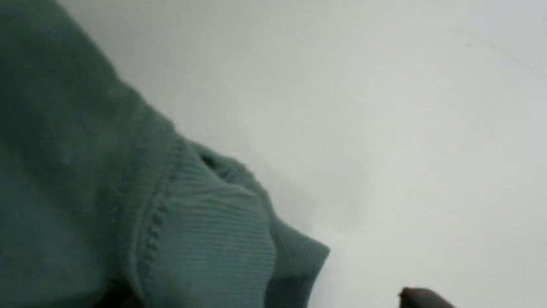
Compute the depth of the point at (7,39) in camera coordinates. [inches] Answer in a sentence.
Measured from the camera, the point at (7,39) is 3.9in away.

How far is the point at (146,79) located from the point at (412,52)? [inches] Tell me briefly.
Straight-line distance, the point at (146,79) to the point at (412,52): 2.1in.

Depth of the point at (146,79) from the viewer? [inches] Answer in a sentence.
Looking through the camera, the point at (146,79) is about 4.6in away.

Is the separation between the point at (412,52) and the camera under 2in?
no

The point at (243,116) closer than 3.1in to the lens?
no

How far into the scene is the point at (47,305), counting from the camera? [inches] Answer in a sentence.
In camera coordinates, the point at (47,305) has a depth of 4.6in.

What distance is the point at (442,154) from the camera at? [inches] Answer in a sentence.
In camera coordinates, the point at (442,154) has a depth of 5.4in.

